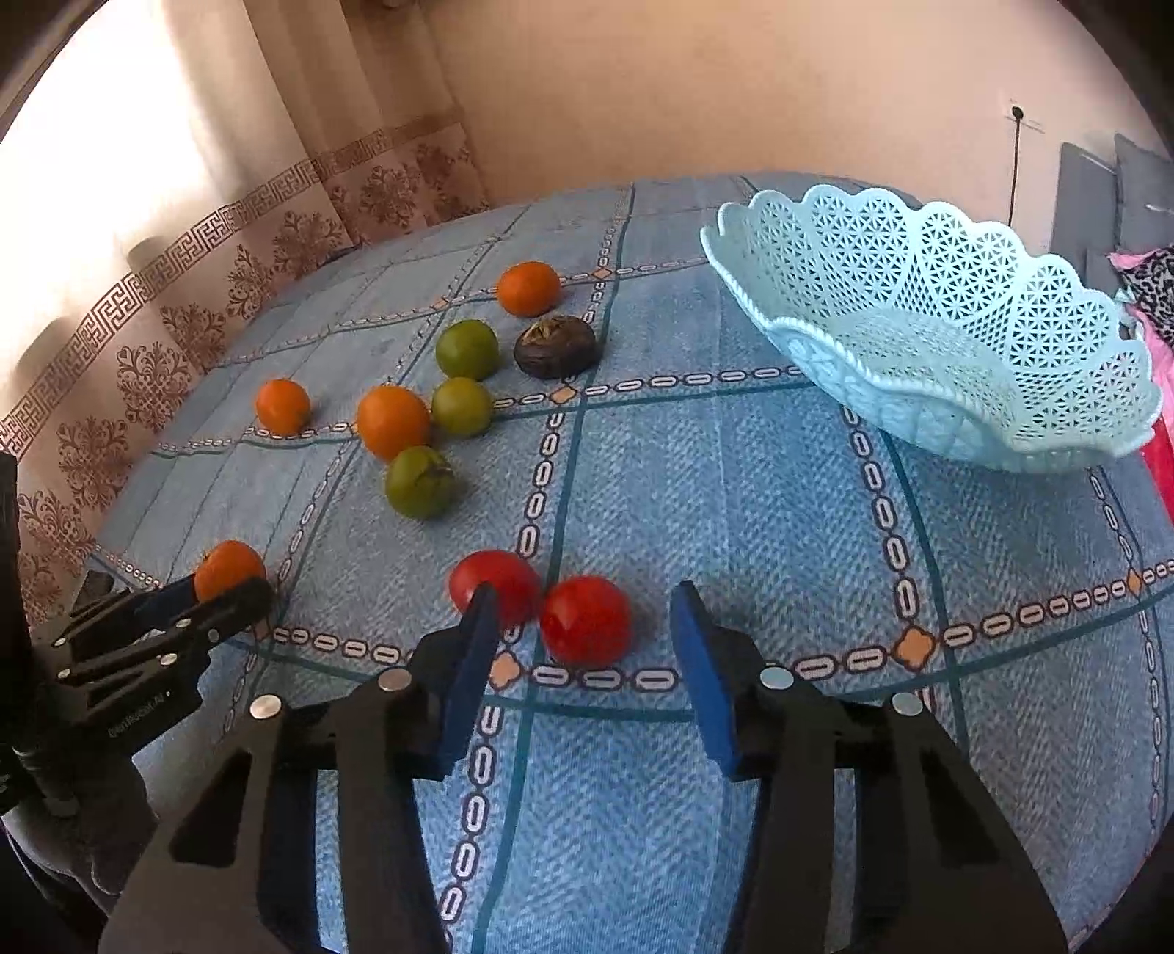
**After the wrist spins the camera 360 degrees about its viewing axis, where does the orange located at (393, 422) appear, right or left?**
left

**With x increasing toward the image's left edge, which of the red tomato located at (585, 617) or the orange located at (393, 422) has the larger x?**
the orange

